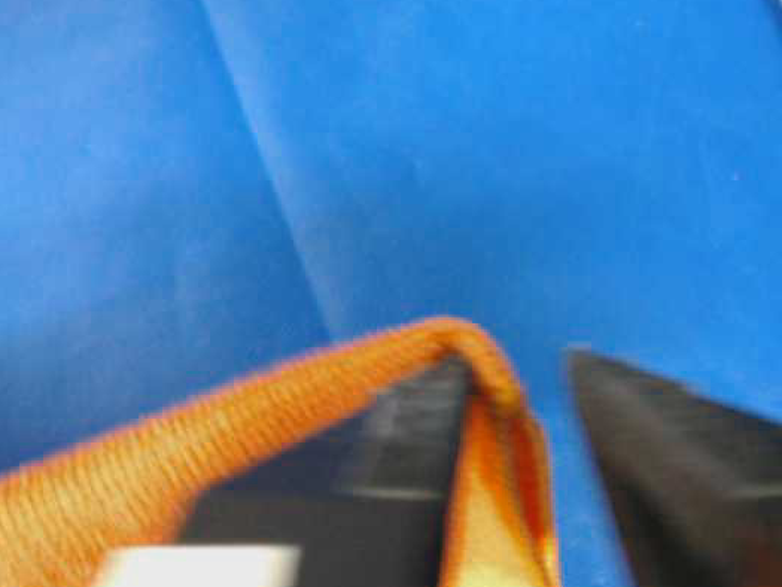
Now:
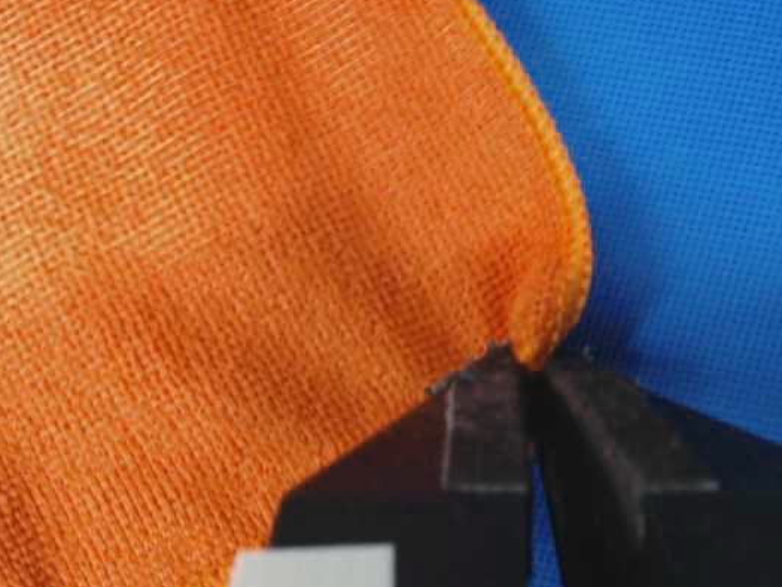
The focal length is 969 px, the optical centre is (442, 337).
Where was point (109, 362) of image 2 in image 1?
out of view
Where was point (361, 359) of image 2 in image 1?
out of view
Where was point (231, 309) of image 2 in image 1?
out of view
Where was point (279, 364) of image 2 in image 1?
out of view
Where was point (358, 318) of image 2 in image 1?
out of view
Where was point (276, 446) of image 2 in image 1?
out of view
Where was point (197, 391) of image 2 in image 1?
out of view
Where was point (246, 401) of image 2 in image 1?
out of view
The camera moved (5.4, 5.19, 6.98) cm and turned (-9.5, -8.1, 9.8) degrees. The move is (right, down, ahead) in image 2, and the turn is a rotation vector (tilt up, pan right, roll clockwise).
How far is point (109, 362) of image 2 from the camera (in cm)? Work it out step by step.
In image 1: out of view, so can't triangulate
Depth by eye: about 16.7 cm
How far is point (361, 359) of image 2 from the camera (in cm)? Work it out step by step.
In image 1: out of view, so can't triangulate
Depth by eye: about 16.6 cm
